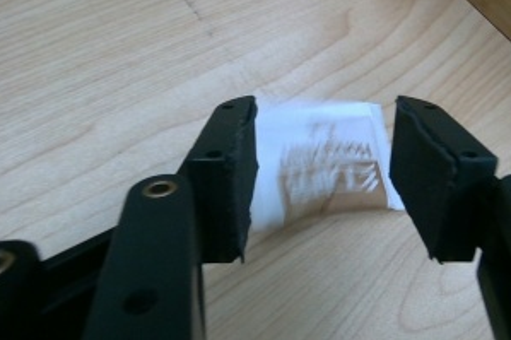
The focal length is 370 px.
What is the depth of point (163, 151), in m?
0.148
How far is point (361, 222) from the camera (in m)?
0.148
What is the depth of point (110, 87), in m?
0.155
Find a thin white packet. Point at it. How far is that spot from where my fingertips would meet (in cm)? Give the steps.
Where the fingertips would meet: at (334, 143), depth ~ 11.2 cm
Thin white packet: at (322, 140), depth ~ 16.1 cm
Forward = object depth - fingertip depth = 16.1 - 11.2 = 4.9 cm
Right of the fingertips ~ -0.1 cm
Down from the fingertips ~ 0.0 cm
Straight-line distance = sqrt(forward**2 + right**2 + down**2) = sqrt(4.9**2 + (-0.1)**2 + 0.0**2) = 4.9 cm
